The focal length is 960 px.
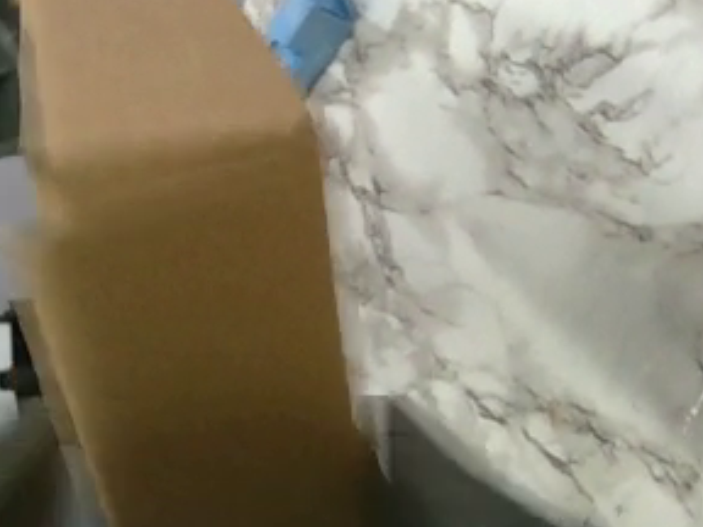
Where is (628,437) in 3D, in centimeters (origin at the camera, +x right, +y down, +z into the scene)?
(10.3, 6.5, 36.8)

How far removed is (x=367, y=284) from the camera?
1.730 feet

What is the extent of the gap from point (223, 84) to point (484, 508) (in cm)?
5.2

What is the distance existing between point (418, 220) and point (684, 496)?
206 millimetres

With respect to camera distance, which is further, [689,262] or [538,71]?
[538,71]

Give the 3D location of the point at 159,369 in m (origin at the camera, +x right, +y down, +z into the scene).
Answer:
(-0.020, 0.011, 0.098)

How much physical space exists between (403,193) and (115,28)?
40.5 cm

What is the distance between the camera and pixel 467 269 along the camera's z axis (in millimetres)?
463

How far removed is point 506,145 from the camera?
46.0 centimetres

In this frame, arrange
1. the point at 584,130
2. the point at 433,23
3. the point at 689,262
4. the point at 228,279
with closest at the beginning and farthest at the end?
the point at 228,279
the point at 689,262
the point at 584,130
the point at 433,23

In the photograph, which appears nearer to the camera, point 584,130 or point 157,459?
point 157,459

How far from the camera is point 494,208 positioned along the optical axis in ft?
1.50

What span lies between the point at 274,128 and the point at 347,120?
492 millimetres

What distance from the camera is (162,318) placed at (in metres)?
0.10

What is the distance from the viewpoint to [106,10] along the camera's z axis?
0.12 m

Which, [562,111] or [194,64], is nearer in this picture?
[194,64]

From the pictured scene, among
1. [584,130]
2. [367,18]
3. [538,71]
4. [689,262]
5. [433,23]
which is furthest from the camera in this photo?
[367,18]

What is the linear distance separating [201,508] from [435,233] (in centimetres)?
38.9

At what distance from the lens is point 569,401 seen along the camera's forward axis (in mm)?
395

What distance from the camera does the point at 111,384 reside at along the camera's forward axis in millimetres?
97

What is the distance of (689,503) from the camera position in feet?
1.12

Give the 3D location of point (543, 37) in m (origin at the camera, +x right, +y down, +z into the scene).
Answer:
(0.087, -0.104, 0.456)

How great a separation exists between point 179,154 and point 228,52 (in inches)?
0.89
